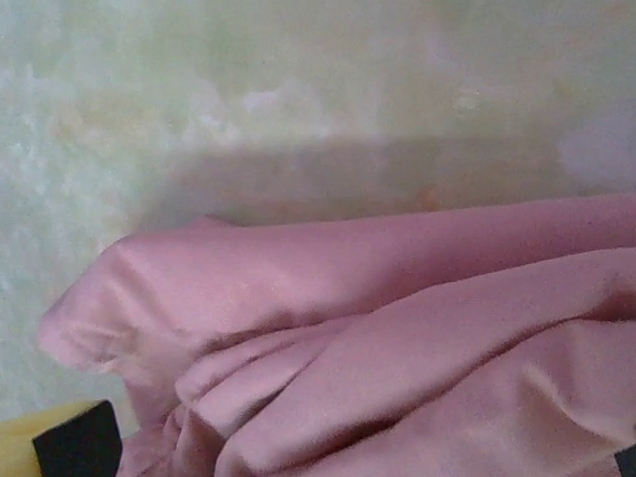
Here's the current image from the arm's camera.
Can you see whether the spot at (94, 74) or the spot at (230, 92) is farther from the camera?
The spot at (94, 74)
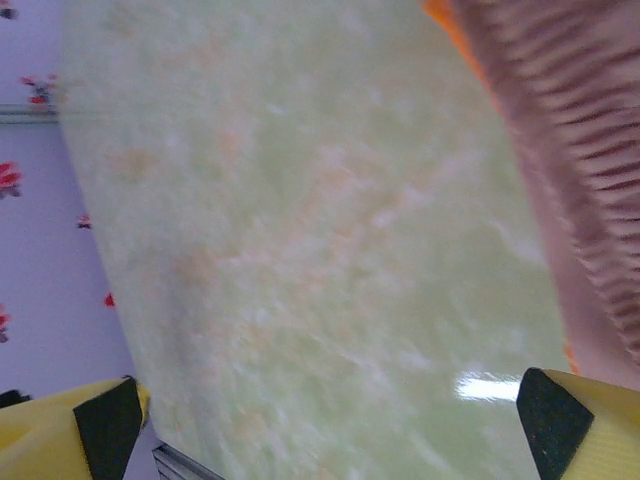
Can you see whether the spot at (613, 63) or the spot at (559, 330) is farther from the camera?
The spot at (559, 330)
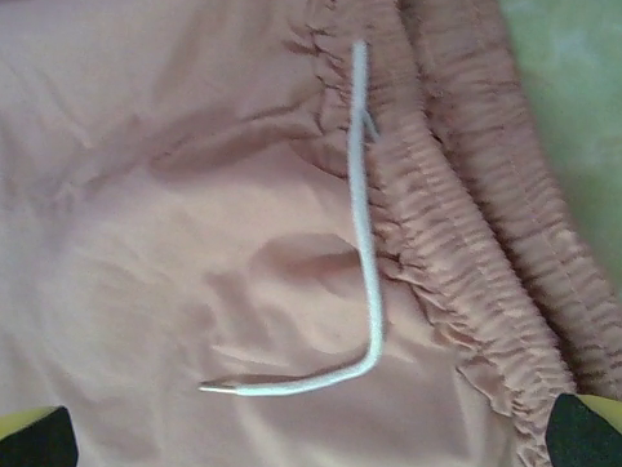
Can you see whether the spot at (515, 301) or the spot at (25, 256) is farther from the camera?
The spot at (25, 256)
